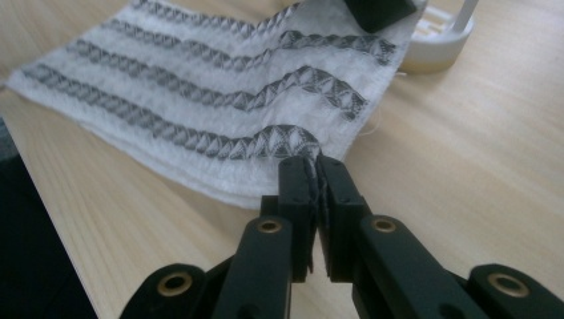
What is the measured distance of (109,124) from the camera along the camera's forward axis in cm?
18.7

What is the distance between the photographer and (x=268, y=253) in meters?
0.060

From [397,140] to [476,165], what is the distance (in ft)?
0.149

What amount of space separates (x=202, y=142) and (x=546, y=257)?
7.24 inches

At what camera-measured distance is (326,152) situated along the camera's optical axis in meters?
0.109

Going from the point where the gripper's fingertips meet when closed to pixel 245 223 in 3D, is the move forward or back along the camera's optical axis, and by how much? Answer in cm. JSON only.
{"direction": "forward", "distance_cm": 3.0}

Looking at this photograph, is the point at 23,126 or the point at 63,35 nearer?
the point at 23,126

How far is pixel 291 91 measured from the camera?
0.439 ft

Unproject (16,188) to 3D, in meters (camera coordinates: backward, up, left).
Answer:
(-0.170, -0.017, 0.157)

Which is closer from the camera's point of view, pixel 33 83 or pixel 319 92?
pixel 319 92

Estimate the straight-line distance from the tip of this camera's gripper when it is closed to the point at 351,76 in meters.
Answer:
0.047

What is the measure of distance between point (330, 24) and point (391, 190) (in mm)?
92

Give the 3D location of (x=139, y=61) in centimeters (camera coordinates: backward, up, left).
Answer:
(-22.0, 7.5, 10.9)

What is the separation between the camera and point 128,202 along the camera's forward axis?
0.513 ft

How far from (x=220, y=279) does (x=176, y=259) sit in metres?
0.090

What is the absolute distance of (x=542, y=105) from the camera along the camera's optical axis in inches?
7.35

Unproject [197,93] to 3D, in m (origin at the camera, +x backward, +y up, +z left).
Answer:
(-0.198, 0.045, 0.058)

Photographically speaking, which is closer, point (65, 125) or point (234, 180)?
point (234, 180)

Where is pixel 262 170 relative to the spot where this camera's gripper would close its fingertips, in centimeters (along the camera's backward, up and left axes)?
(-3.2, 0.1, 1.8)

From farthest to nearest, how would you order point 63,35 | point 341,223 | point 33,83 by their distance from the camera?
point 63,35 → point 33,83 → point 341,223

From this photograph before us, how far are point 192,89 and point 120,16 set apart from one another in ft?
0.422

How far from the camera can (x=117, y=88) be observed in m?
0.205

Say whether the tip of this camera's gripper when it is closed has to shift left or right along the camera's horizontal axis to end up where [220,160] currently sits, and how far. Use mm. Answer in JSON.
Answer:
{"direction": "left", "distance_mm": 44}

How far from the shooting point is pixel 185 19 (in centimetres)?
25.2

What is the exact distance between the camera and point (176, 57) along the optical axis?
0.221 metres

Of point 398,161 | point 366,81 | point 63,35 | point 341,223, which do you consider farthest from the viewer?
point 63,35

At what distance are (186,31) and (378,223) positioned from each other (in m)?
0.234
